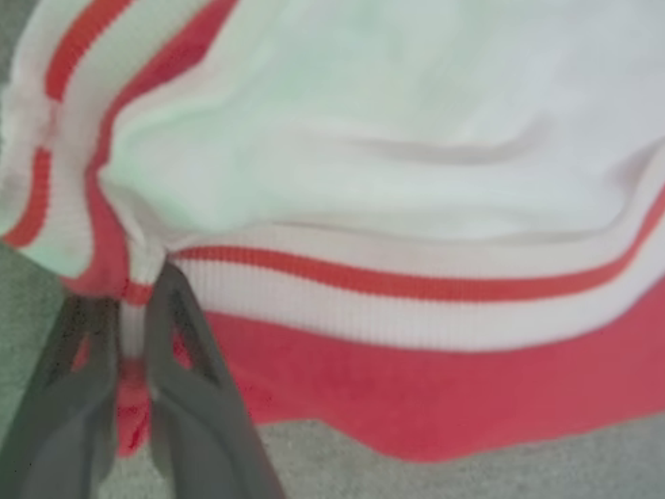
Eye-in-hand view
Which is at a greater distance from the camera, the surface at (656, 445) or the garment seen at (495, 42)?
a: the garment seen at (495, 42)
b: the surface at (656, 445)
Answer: b
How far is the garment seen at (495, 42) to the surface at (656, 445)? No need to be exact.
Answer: 5in
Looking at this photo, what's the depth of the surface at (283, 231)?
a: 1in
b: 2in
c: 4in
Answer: c
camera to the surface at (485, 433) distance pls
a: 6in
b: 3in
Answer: a
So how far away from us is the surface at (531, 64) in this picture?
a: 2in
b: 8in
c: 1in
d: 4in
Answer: d
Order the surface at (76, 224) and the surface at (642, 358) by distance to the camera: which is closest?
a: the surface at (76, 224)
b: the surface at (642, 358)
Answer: a
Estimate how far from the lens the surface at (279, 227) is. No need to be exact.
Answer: 4in
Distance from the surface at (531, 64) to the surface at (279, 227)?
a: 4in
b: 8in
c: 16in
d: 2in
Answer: d
